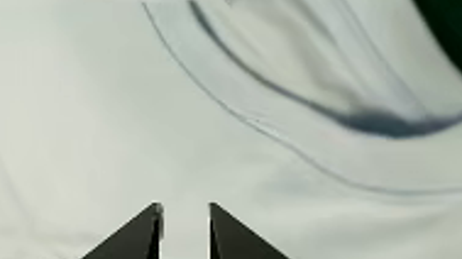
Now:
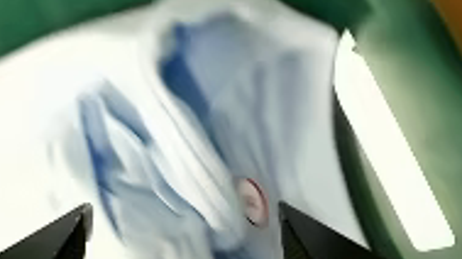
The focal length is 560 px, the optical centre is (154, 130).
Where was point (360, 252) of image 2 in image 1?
on the gripper
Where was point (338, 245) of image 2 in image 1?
on the gripper
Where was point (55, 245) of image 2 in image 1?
on the gripper
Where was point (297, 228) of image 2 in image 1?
on the gripper
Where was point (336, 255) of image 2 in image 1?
on the gripper
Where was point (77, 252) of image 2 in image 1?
on the gripper
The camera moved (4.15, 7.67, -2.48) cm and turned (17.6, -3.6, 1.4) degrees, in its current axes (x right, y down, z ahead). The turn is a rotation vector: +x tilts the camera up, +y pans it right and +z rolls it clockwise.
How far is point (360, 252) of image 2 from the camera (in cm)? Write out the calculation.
Same point in image 1: it moves with the camera, so can't triangulate
Estimated depth ≈ 12.6 cm
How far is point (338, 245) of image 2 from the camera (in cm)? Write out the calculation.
Same point in image 1: it moves with the camera, so can't triangulate
Estimated depth ≈ 13.1 cm
